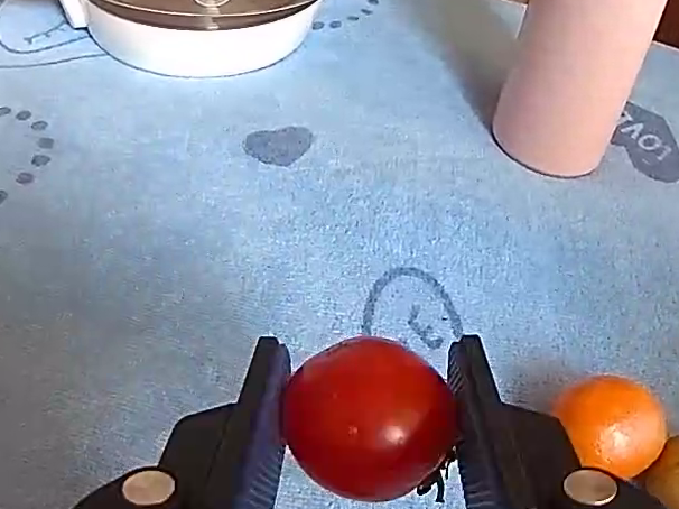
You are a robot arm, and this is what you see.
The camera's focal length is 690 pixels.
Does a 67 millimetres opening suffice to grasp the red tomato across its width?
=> Yes
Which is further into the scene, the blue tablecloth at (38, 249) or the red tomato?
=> The blue tablecloth
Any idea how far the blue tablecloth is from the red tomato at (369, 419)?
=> Roughly 185 millimetres
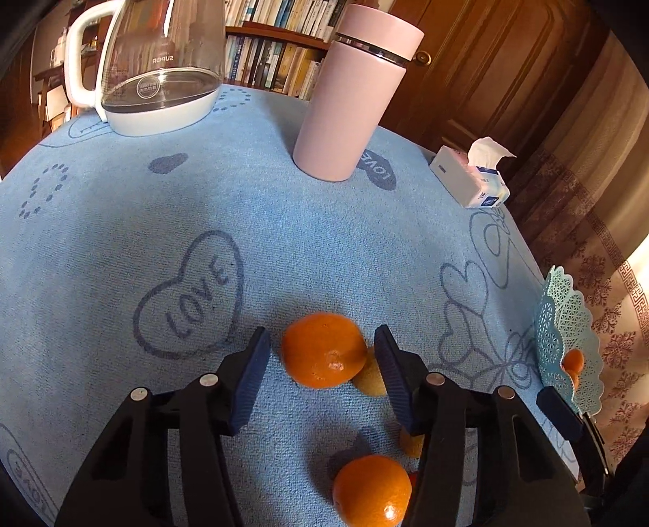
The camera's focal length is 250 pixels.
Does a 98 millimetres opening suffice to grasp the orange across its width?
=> Yes
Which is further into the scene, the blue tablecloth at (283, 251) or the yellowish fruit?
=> The blue tablecloth
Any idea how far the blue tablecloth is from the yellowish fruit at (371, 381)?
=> Roughly 95 millimetres
